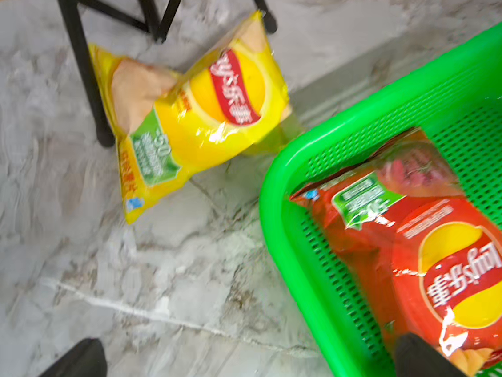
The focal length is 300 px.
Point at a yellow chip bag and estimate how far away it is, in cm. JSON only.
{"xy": [187, 120], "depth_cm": 26.1}
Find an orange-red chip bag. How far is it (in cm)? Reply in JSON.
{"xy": [424, 252], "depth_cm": 24.2}
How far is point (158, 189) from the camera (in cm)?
27.3
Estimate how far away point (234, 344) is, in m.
0.298
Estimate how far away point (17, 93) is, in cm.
35.9
